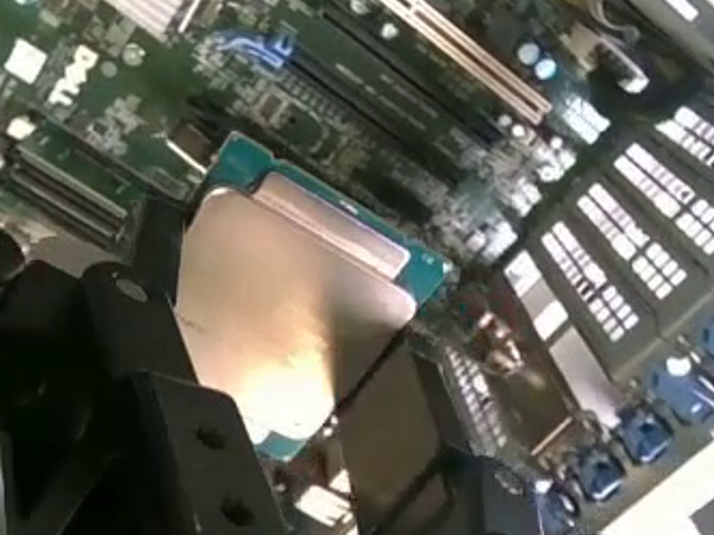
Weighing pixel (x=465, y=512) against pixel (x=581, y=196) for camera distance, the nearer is pixel (x=465, y=512).
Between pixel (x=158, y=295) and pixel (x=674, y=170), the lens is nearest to pixel (x=158, y=295).
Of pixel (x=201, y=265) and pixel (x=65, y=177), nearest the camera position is pixel (x=201, y=265).
